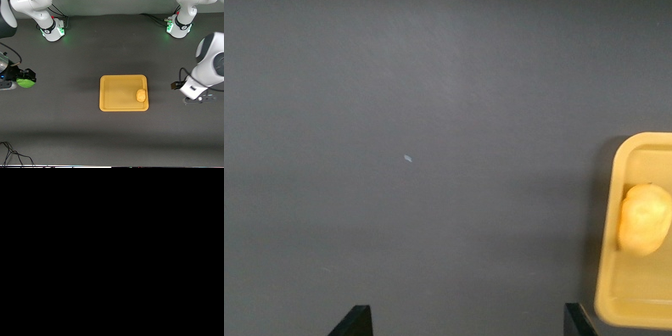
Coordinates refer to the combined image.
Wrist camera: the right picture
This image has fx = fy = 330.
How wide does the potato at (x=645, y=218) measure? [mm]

Probably around 60 mm.

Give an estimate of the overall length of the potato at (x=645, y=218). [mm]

I'd say 87 mm.

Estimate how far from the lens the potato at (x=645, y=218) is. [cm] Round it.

Close to 39 cm.

